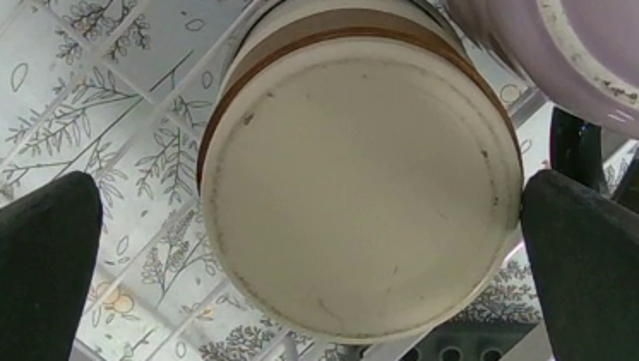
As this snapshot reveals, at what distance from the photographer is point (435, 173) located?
0.477 ft

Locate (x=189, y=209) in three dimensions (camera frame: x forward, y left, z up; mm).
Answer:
(288, 50, -11)

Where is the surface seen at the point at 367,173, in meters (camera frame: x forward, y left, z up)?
(0.146, -0.009, 0.002)

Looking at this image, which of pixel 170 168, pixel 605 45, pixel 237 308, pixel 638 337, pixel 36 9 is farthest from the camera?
pixel 237 308

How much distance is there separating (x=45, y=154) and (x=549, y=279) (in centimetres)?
20.7

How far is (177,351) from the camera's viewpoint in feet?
1.02

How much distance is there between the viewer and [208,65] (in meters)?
0.27

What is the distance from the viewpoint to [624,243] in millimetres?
104

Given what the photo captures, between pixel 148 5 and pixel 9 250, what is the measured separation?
0.17m

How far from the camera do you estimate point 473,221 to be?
0.15 metres

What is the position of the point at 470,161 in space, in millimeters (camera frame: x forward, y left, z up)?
(145, -29, 4)

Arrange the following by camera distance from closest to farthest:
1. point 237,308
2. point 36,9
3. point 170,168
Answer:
point 36,9 → point 170,168 → point 237,308

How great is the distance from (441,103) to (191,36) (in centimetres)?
14.7

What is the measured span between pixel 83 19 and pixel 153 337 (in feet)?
0.43

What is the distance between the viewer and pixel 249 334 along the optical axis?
30.7 centimetres

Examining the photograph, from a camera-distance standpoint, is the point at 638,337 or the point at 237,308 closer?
the point at 638,337

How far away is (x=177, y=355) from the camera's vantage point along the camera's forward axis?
31.0cm

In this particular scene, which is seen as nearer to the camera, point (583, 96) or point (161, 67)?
point (583, 96)

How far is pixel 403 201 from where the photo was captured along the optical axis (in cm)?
14.8

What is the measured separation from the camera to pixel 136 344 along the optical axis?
0.31 meters

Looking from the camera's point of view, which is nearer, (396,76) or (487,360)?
(396,76)

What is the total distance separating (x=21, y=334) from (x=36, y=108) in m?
0.18

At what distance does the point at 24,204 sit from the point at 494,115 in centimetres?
8.7
